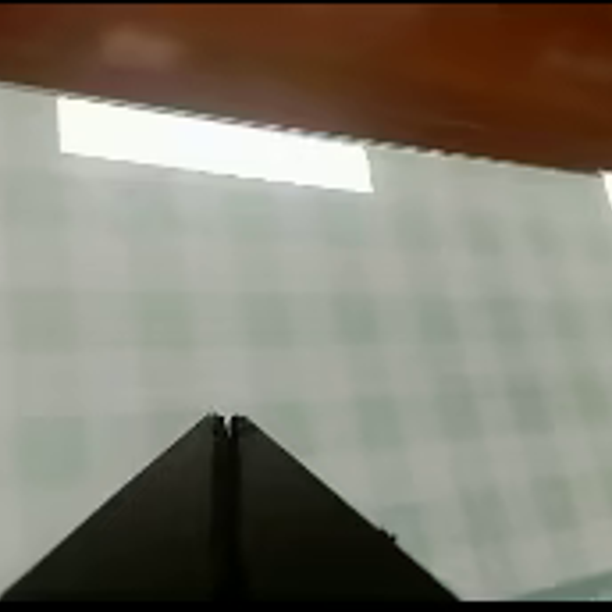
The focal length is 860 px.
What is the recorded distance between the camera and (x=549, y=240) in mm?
763

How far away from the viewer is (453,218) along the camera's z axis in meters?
0.704

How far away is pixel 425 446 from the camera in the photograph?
0.603 meters

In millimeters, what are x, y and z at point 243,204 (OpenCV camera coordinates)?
(-43, -70, 591)

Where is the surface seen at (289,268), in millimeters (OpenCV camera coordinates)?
(-11, -26, 594)

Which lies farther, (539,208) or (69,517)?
(539,208)

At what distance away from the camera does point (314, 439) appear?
0.554 metres

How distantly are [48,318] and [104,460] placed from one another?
0.287ft

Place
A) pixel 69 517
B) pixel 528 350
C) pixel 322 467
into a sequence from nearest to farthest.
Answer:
pixel 69 517, pixel 322 467, pixel 528 350

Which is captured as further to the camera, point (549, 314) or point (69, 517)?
point (549, 314)

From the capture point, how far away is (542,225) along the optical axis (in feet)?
2.506

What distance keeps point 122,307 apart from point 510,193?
39.1 centimetres

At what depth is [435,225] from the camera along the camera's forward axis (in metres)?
0.689

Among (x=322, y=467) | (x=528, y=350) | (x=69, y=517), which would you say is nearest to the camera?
(x=69, y=517)

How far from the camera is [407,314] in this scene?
0.639 m

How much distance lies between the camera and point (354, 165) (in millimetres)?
666

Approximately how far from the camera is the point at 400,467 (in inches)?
22.97

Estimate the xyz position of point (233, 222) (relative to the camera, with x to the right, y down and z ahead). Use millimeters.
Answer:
(-50, -57, 581)

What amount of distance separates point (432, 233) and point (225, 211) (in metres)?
0.185

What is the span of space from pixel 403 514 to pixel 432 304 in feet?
0.542

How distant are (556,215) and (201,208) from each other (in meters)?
0.363

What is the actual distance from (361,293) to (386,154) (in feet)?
0.431
